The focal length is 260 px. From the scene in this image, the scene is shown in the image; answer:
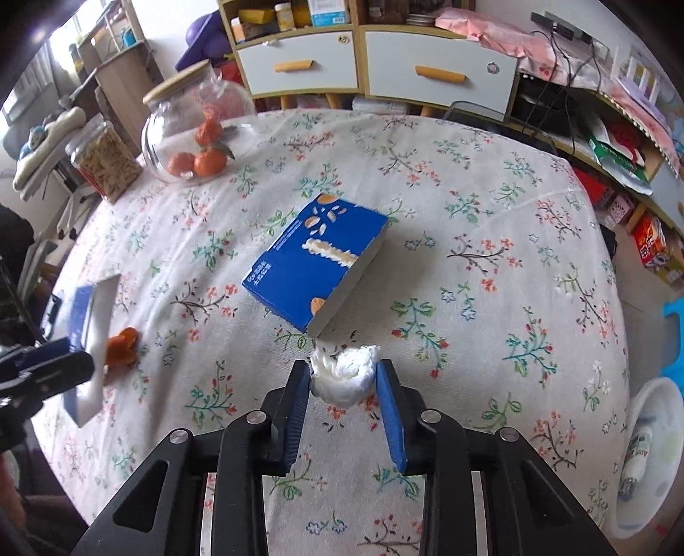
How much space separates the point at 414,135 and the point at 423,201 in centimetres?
10.9

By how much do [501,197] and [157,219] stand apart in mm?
359

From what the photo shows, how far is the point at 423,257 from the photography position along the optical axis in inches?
7.09

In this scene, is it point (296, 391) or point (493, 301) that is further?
point (493, 301)

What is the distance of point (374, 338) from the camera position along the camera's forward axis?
0.160 metres

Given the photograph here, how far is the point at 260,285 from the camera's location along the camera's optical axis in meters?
0.157

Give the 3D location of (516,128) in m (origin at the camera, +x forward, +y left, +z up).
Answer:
(0.465, -0.452, 0.452)

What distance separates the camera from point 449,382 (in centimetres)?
14.3

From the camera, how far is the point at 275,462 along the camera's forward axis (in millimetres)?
64

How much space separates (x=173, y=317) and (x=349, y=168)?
0.667 ft

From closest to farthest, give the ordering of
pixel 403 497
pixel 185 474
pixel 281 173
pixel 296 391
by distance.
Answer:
1. pixel 185 474
2. pixel 296 391
3. pixel 403 497
4. pixel 281 173

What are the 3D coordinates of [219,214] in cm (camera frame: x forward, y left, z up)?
(21.6, 11.5, 8.0)

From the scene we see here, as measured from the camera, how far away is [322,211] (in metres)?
0.176

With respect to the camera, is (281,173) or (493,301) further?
(281,173)

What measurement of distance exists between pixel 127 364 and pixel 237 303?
0.395ft

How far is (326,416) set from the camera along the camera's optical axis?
0.469ft

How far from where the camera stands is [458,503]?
0.043 meters

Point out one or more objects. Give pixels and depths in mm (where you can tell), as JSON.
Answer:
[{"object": "white bin", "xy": [658, 448]}, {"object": "crumpled tissue", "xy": [345, 373], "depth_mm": 126}]
